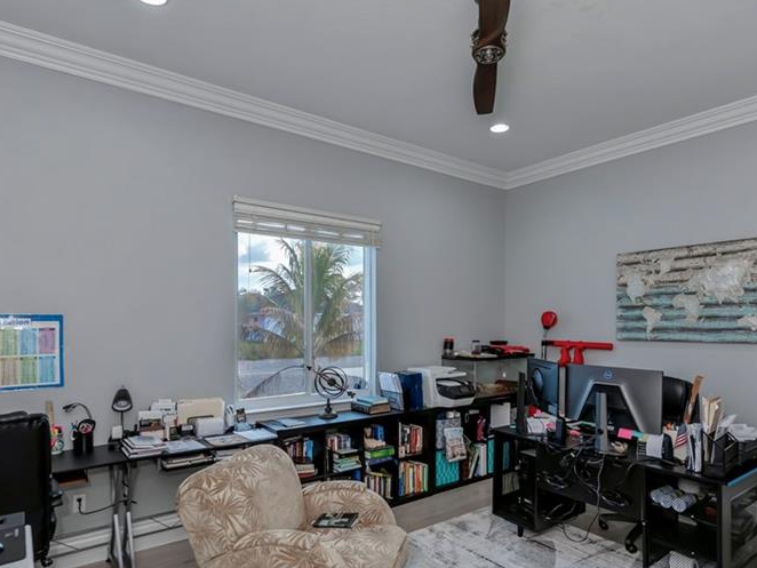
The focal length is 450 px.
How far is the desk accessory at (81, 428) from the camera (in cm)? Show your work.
Edge pixels: (75, 402), (88, 454)
Real size: about 32.2 cm
Size in the image = sqrt((88 - 75)^2 + (454 - 402)^2) = 54 px
Distance from the camera = focal length * real size / size in the image = 450 * 32.2 / 54 = 268.3 cm
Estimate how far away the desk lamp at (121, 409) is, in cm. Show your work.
Edge pixels: (131, 394), (119, 439)
Real size: about 29.2 cm
Size in the image = sqrt((131 - 119)^2 + (439 - 394)^2) = 47 px
Distance from the camera = focal length * real size / size in the image = 450 * 29.2 / 47 = 279.6 cm
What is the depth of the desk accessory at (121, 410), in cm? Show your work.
Edge pixels: (130, 392), (118, 439)
Real size: about 30.0 cm
Size in the image = sqrt((130 - 118)^2 + (439 - 392)^2) = 49 px
Distance from the camera = focal length * real size / size in the image = 450 * 30.0 / 49 = 275.5 cm
